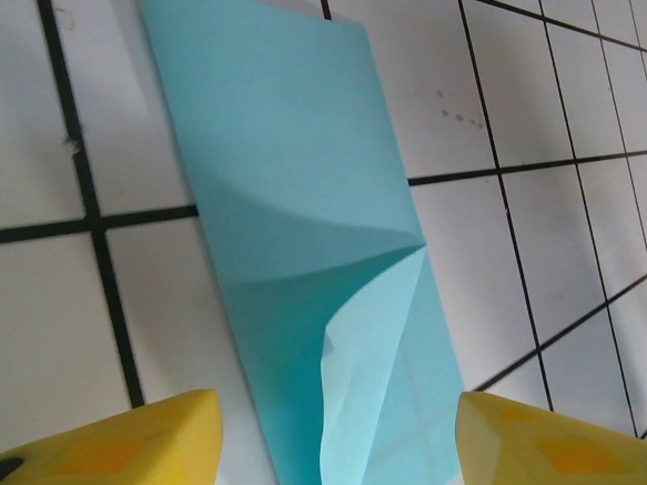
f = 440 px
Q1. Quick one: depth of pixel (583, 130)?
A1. Looks like 312 mm.

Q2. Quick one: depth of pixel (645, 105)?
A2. Looks like 404 mm.

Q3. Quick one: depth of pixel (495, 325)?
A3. Looks like 215 mm.

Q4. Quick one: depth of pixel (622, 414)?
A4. Looks like 287 mm.

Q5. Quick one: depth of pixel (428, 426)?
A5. Looks like 178 mm.

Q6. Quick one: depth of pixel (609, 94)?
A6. Looks like 353 mm.

